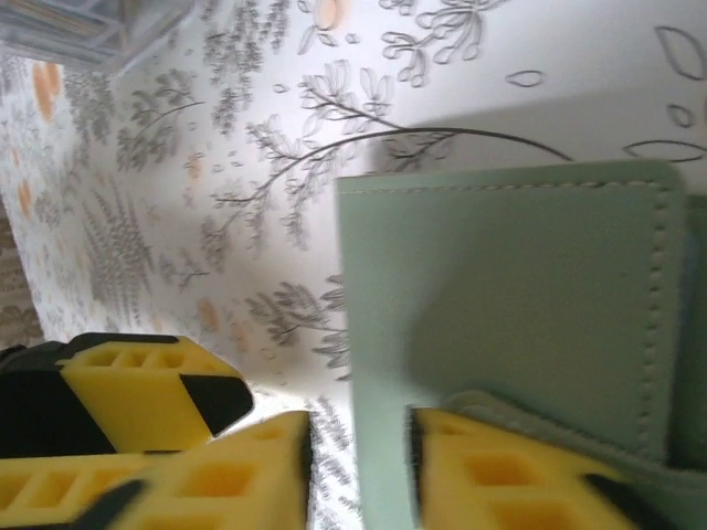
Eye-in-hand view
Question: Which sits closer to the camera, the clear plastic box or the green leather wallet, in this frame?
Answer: The green leather wallet.

